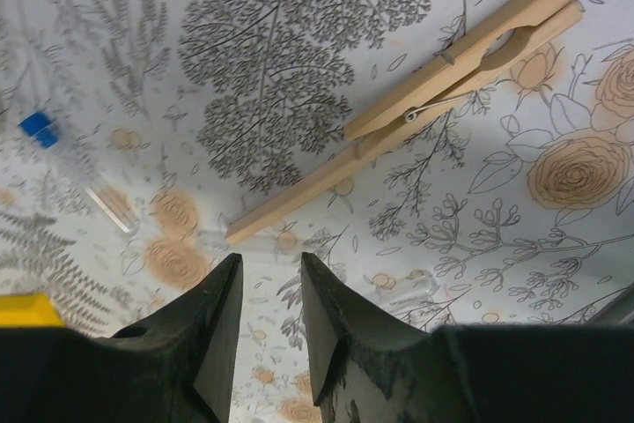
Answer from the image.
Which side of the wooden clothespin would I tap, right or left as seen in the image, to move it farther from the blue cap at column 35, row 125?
left

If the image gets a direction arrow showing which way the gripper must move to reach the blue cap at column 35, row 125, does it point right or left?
left

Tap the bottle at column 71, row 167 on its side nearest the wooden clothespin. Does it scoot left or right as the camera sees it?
left

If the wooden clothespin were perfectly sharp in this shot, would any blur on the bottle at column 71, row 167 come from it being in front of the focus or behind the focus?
behind the focus

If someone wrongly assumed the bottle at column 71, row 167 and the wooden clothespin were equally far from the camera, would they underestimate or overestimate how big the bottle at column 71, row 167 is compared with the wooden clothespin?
underestimate

